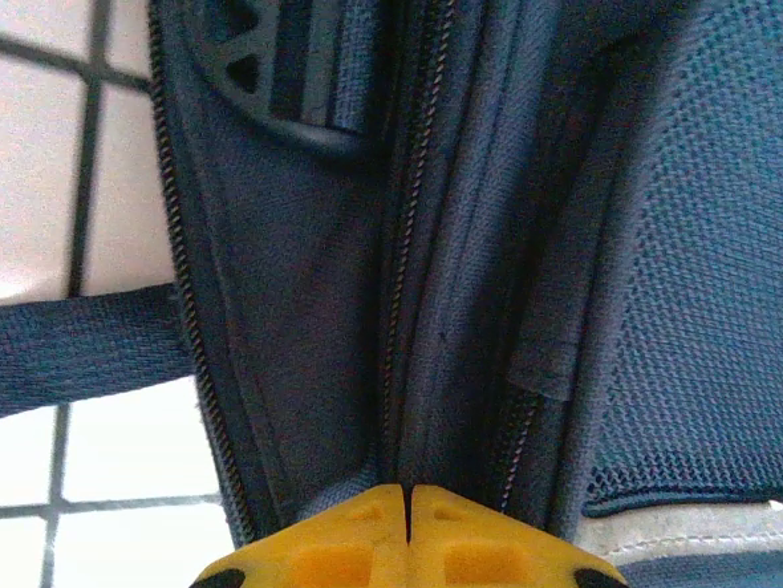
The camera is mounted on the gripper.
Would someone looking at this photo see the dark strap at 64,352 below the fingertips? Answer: No.
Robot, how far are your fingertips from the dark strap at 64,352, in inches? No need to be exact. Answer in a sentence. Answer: The gap between the jaw tips and the dark strap at 64,352 is about 3 inches.
